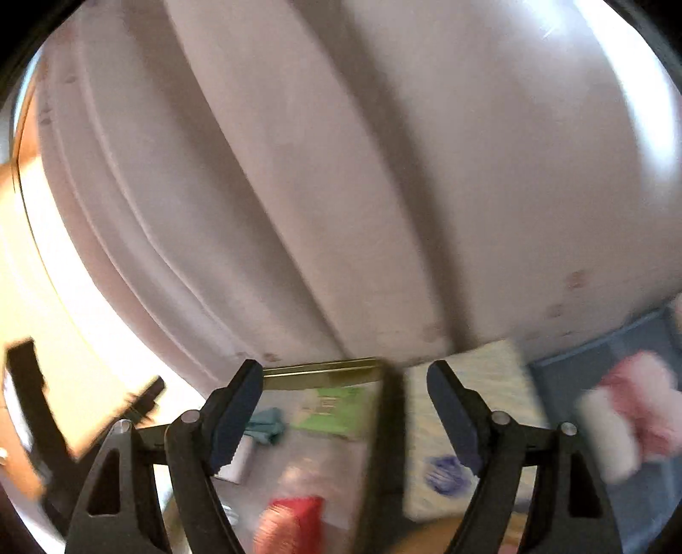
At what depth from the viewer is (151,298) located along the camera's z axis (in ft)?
0.702

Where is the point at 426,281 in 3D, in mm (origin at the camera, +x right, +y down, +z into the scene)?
(54, -6, 166)

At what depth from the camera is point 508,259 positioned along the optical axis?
0.149 meters

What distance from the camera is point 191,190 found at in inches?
5.82

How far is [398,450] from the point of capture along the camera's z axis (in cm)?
18.9

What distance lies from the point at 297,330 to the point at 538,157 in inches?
8.64

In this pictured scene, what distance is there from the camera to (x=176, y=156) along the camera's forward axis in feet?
0.440

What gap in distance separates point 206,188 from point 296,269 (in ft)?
0.289

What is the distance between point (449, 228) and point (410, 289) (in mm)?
47

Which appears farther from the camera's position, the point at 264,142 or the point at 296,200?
the point at 296,200

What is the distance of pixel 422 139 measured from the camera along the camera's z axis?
0.406ft

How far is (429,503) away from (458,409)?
84mm

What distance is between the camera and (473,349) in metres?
0.201

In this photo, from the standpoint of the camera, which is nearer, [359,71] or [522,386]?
[359,71]

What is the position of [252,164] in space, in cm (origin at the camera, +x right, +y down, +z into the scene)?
(-5.3, -7.5, 13.6)

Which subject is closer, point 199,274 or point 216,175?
point 216,175

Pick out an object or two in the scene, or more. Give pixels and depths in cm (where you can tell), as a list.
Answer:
- teal cloth (267,422): 24.4 cm
- blue bin (640,499)
- green sheet (337,411): 21.2 cm
- dark divider (384,448): 18.0 cm

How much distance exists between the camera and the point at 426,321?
185 mm
